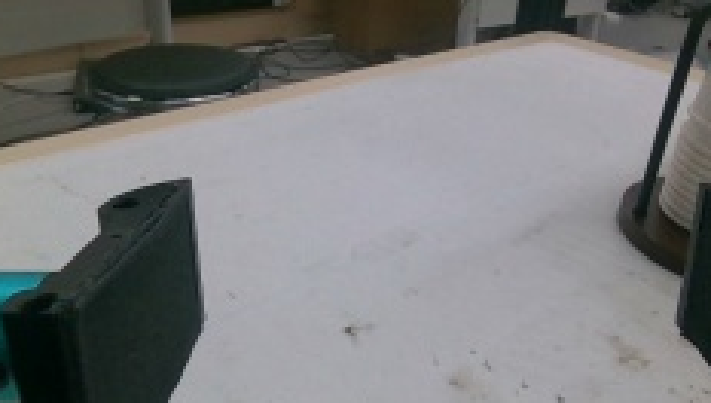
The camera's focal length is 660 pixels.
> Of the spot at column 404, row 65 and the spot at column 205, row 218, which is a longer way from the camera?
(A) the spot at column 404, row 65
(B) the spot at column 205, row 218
(A)
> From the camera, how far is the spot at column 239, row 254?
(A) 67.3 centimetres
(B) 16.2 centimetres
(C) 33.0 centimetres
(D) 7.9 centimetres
(C)
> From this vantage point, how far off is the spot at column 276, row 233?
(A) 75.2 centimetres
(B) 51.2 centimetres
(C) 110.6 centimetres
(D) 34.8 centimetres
(D)
